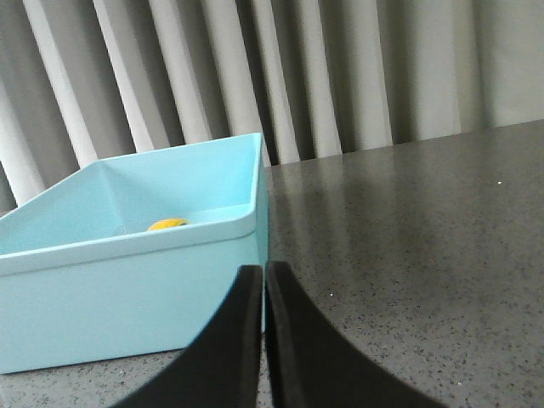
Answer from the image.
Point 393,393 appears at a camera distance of 6.2 centimetres.
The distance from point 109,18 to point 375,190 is 49.5 centimetres.
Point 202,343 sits 7.5 centimetres from the camera.
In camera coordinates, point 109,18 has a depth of 67.0 centimetres.
